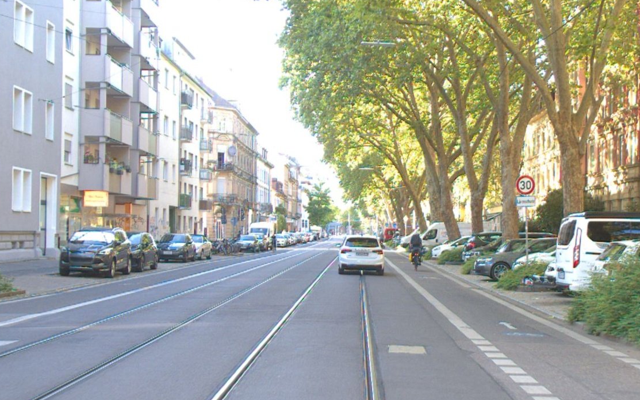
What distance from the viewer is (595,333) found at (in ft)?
50.0

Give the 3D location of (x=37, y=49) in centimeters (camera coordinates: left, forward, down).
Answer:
(1293, 4365, -655)

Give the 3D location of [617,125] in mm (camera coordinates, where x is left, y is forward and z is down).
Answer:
(-19141, 58931, -4620)

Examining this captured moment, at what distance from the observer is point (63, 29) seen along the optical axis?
4782 centimetres

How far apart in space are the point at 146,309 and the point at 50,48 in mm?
30881

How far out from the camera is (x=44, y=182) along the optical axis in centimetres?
4647

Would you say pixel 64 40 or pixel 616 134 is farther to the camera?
pixel 616 134

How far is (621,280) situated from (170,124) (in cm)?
6148

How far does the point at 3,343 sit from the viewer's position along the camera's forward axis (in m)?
12.8

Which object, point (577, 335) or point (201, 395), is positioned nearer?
point (201, 395)

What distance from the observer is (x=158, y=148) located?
63.5 metres

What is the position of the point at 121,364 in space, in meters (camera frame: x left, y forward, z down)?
(2.29, 10.83, 1.82)

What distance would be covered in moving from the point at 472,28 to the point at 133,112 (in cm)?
2578

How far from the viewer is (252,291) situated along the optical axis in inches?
925

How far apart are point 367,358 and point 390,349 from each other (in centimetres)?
80

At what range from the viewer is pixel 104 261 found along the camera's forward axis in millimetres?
32842

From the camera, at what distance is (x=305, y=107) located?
69051 millimetres

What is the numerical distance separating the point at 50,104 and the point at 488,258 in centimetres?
2402

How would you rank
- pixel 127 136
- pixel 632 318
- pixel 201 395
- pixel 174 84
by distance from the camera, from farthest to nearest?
pixel 174 84 → pixel 127 136 → pixel 632 318 → pixel 201 395

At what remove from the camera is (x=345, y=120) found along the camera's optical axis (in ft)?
246

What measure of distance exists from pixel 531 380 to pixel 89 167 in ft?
143

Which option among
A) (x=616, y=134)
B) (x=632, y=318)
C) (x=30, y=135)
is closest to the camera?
(x=632, y=318)
